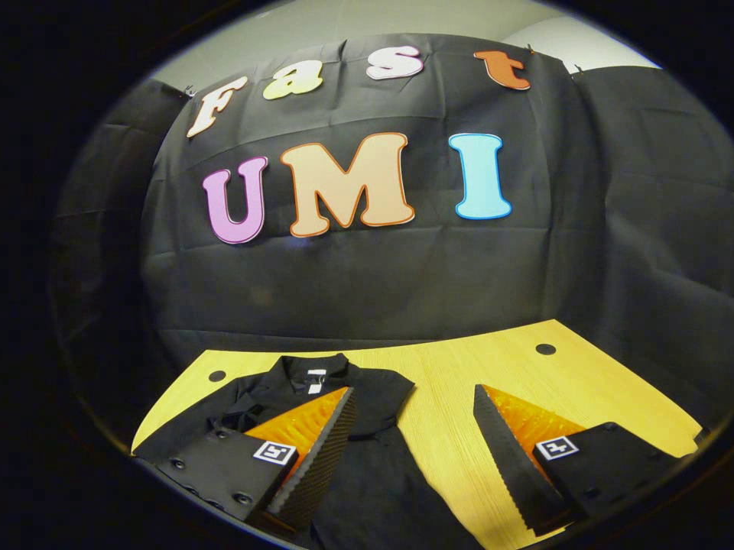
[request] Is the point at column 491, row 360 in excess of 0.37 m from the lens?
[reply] Yes.
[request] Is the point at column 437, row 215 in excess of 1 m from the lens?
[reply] No.
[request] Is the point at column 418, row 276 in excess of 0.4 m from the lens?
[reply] Yes.
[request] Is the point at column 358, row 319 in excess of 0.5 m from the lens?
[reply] Yes.
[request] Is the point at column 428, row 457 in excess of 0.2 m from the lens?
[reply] Yes.
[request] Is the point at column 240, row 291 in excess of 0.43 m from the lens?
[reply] Yes.
